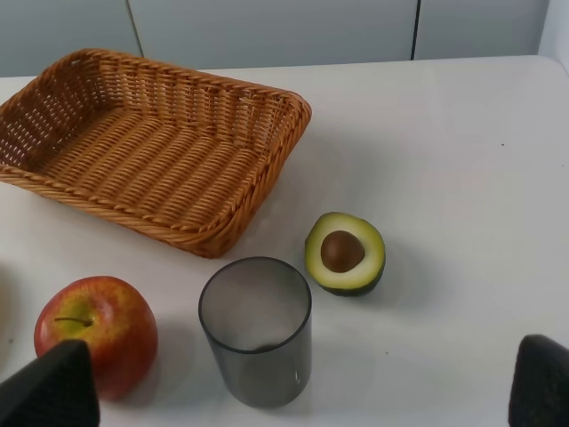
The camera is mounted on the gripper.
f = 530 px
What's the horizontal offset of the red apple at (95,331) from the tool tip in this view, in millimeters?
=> 127 mm left.
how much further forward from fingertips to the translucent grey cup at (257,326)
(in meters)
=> 0.241 m.
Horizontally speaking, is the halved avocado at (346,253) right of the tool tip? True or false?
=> True.
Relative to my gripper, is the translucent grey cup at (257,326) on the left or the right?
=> Left.
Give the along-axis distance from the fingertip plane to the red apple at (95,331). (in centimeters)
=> 20.2 cm.
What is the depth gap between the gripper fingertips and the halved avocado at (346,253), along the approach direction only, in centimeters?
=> 27.4 cm.
